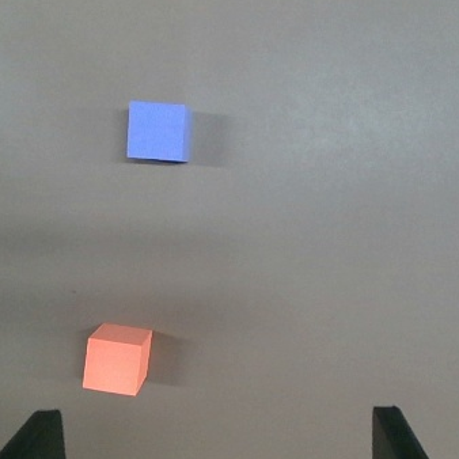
which way to nudge the arm for the purple block seen at (156, 129), left or right Answer: Left.
From the camera, how far is the purple block seen at (156, 129)? I need it in cm. Answer: About 56.2 cm.
How should the TCP move vertically in its camera image, up or down, to point straight at the purple block seen at (156, 129)? Answer: Up.
